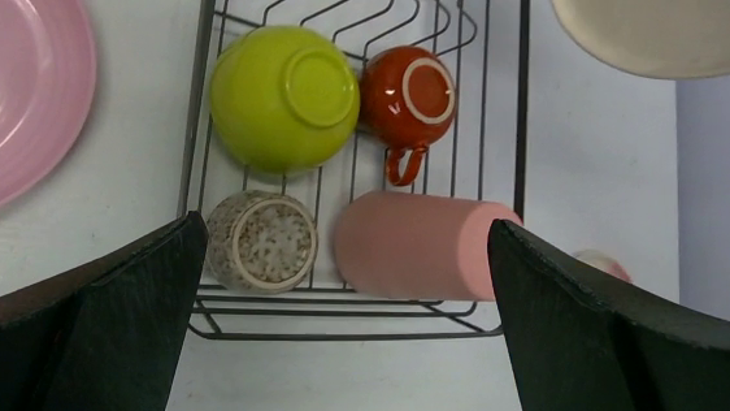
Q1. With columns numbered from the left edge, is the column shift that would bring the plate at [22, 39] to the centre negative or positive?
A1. positive

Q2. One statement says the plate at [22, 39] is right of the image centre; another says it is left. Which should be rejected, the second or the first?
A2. the first

